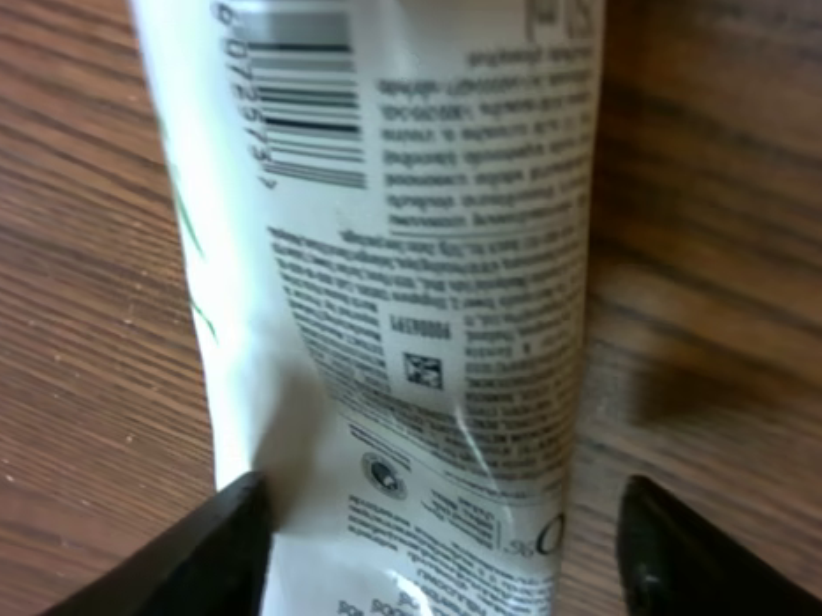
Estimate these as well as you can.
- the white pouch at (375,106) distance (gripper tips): 66mm
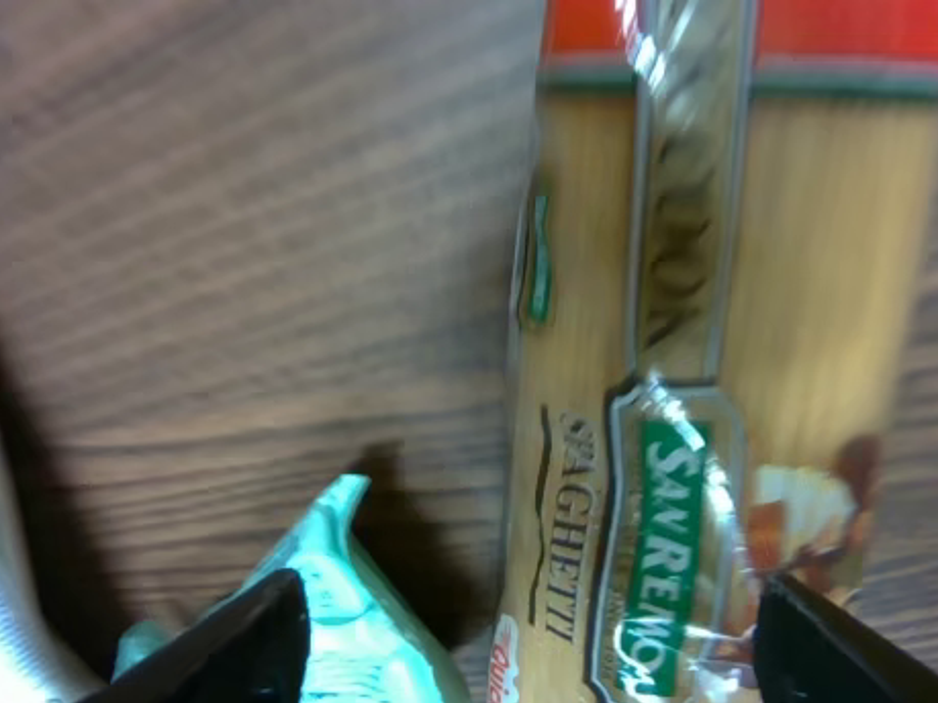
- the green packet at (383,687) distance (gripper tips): 89mm
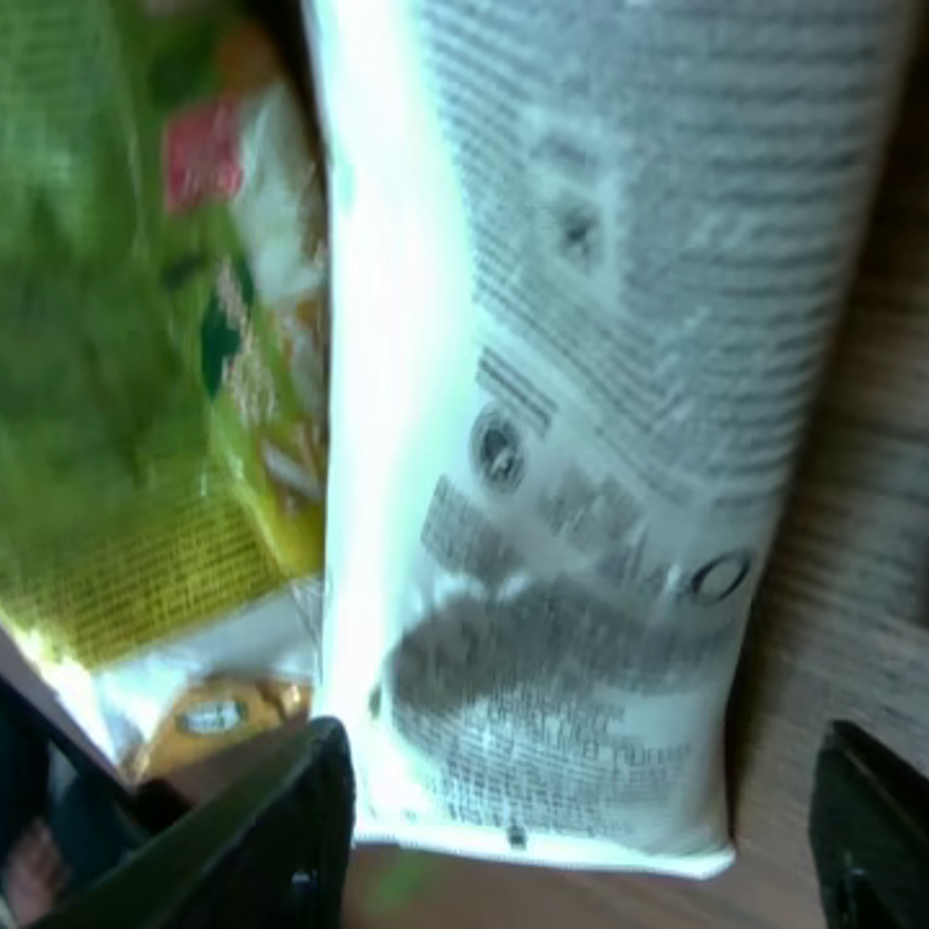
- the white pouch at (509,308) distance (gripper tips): 52mm
